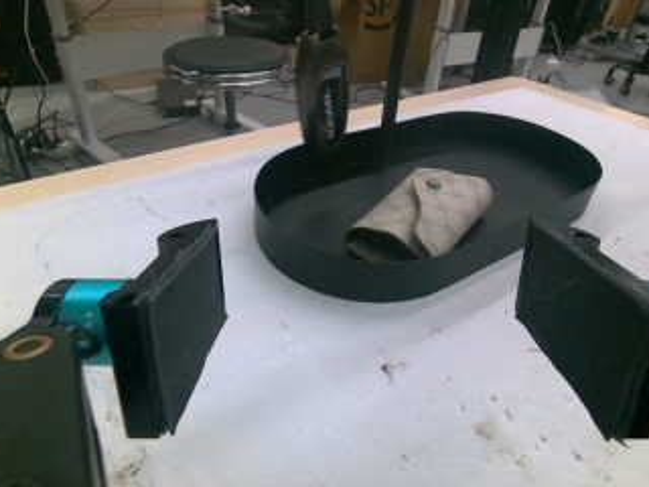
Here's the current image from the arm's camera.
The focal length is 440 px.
Input: Would you say the spot at pixel x=120, y=179 lies more than 81 cm from where the camera is? Reply YES or NO.
Output: NO
Input: Please give distance of the spot at pixel x=647, y=37 from the spot at pixel x=414, y=358. Tell me briefly.
Output: Around 439.7 cm.
Input: How far into the scene is the spot at pixel x=414, y=358, counting from the camera? Tell me briefly.
Output: 22.0 cm.
Input: Depth-wise, which is further back, the spot at pixel x=353, y=291 or the spot at pixel x=153, y=72? Answer in a sentence.
Output: My answer is the spot at pixel x=153, y=72.
